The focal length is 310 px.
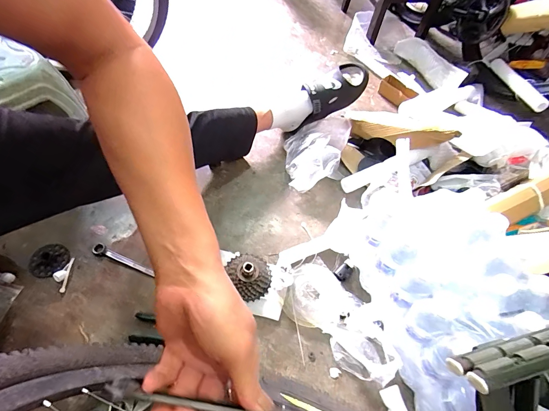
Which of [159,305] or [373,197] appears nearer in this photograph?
[159,305]

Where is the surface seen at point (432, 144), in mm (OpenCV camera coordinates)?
(424, -163, 833)

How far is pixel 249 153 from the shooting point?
89.5 cm

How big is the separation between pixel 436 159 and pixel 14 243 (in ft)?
3.444

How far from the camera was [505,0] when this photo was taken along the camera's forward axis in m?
1.093

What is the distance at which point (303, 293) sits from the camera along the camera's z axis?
0.679m

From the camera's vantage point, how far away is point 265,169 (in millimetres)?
876

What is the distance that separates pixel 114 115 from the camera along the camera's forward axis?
280 millimetres

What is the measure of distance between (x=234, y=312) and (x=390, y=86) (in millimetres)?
1082

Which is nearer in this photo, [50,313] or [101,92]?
[101,92]

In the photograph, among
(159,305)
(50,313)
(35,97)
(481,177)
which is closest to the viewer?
(159,305)

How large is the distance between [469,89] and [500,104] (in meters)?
0.126

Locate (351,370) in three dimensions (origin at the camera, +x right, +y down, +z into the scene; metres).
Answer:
(0.149, 0.320, 0.605)

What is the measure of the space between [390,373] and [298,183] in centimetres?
46.1

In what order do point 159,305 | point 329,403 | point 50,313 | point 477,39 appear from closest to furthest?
point 159,305 → point 329,403 → point 50,313 → point 477,39

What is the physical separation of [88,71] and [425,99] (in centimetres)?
104.8

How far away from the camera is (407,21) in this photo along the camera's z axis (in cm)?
149.6

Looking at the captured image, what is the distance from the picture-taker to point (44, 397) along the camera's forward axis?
32.2cm

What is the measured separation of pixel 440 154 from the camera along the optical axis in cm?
86.2

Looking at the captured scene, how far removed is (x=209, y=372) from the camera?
0.924 feet

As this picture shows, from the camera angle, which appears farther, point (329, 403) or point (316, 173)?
point (316, 173)

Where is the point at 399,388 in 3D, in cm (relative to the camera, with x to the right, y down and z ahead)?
(23.9, 35.1, 59.5)

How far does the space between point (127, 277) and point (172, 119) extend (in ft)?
1.598
